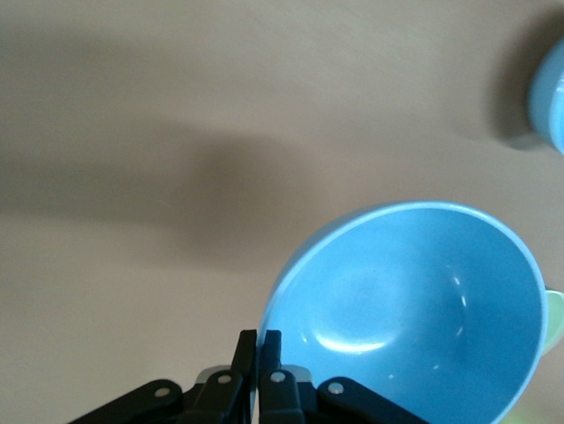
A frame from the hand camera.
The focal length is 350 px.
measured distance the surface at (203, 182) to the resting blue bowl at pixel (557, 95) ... 32.2 centimetres.
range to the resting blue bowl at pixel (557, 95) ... 30.6 centimetres.
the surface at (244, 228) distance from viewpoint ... 35.1 centimetres.
